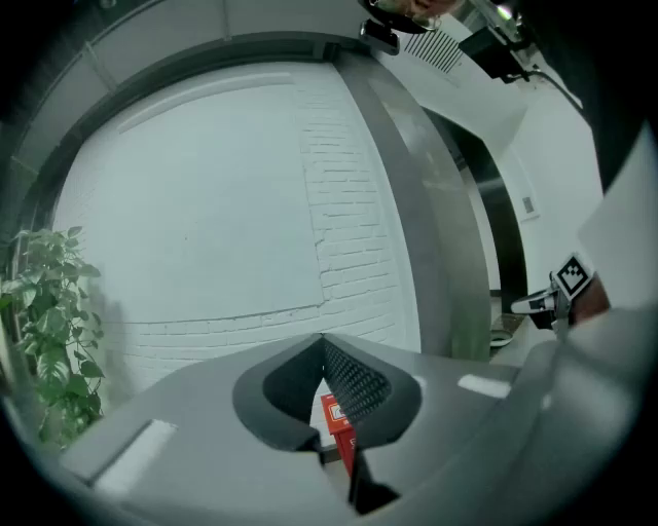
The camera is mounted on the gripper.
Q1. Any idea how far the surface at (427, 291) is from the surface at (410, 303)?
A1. About 0.099 metres.

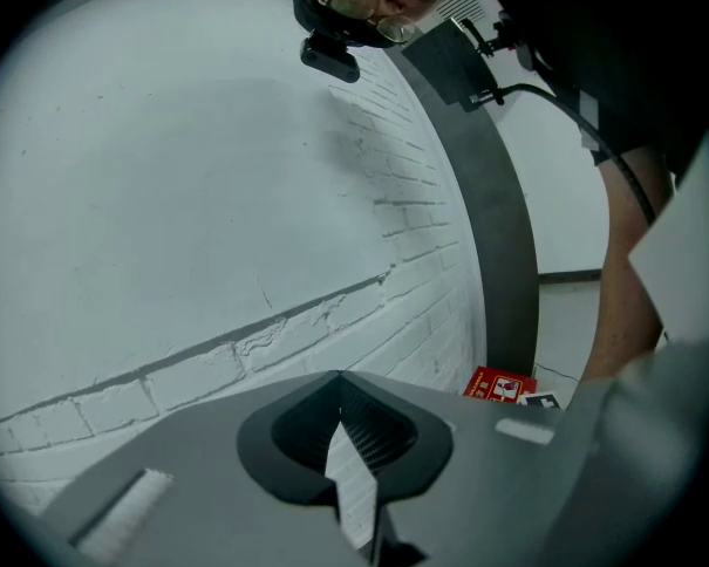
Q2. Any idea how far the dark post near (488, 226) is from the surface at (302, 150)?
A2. About 0.635 metres.

